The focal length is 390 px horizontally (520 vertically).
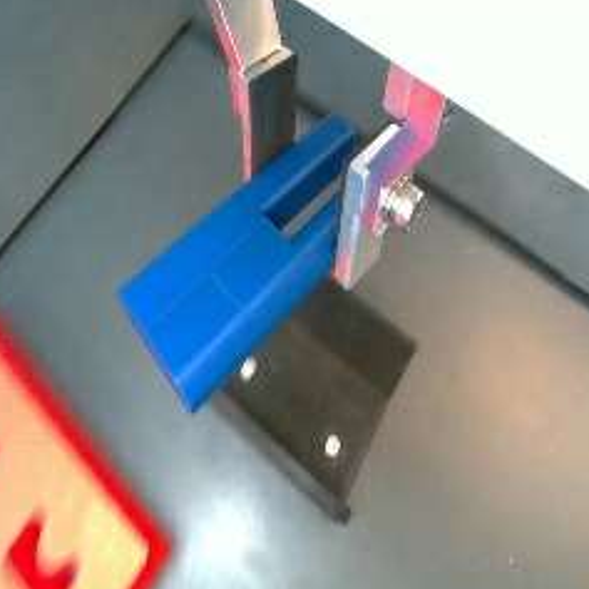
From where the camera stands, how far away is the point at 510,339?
1.029ft

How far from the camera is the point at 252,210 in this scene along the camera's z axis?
14.2 cm

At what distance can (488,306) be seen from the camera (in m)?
0.32

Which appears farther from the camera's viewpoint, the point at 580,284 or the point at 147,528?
the point at 580,284

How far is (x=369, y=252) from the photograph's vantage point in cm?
13.6

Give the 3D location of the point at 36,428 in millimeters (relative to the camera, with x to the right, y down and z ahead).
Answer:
(-166, 65, 243)

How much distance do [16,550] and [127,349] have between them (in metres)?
0.12

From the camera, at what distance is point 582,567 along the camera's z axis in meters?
0.27

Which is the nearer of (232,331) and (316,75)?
(232,331)

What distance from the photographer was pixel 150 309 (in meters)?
0.12

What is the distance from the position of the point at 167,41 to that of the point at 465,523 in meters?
0.42

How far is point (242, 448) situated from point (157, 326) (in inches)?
7.34

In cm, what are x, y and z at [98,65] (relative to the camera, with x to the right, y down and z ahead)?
(-18.5, -16.2, 35.9)

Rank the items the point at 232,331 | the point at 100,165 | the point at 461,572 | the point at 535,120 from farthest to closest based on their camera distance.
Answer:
the point at 100,165 → the point at 461,572 → the point at 232,331 → the point at 535,120

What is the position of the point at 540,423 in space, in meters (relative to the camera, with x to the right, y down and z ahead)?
(0.184, 0.073, 0.294)

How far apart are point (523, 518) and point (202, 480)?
0.748 ft

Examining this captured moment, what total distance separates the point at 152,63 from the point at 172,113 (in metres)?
0.05

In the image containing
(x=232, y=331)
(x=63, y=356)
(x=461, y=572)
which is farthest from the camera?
(x=63, y=356)

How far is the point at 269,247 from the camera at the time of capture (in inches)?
5.28

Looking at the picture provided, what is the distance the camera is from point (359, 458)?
280mm

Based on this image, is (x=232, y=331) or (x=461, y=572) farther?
(x=461, y=572)

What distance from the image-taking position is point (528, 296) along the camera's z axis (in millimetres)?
325

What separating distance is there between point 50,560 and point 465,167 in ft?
1.20
